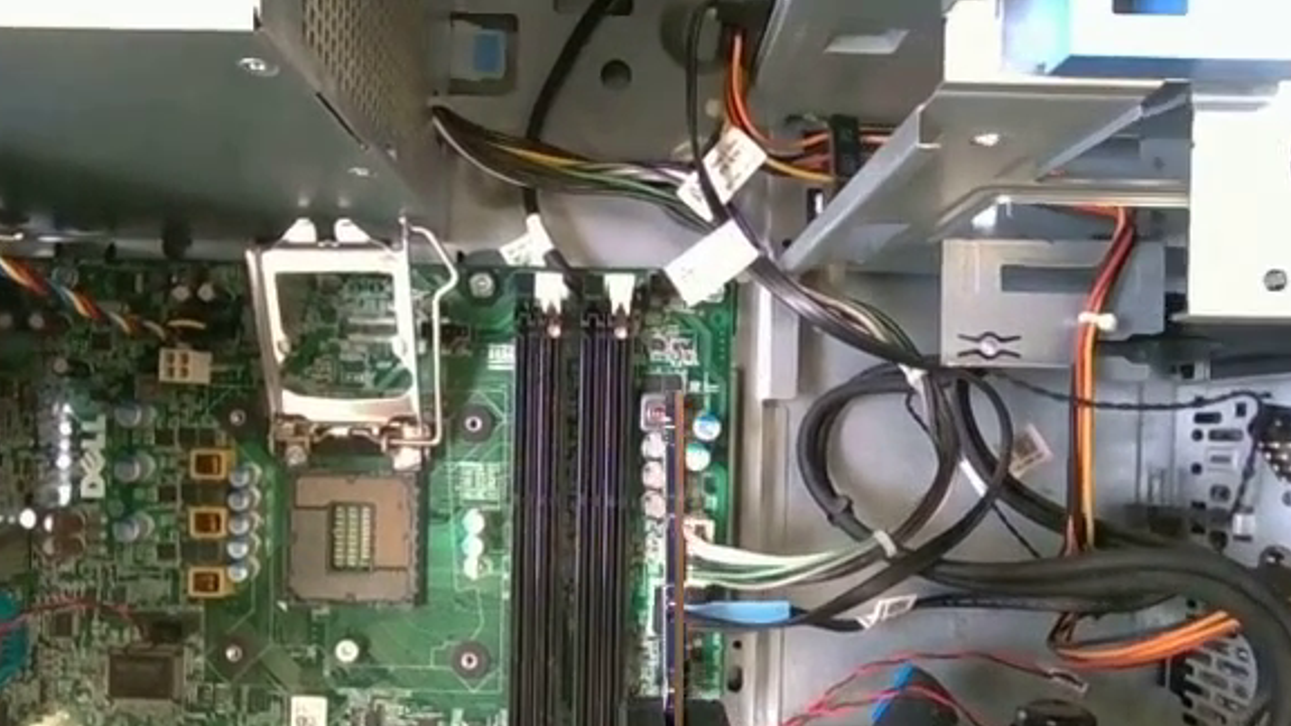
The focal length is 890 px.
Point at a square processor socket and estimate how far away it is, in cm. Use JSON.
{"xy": [350, 520], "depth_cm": 27.9}
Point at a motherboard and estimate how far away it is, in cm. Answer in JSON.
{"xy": [249, 650], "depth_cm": 28.1}
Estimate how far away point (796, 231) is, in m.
0.283
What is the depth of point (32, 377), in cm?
27.9
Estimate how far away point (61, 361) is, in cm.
26.7
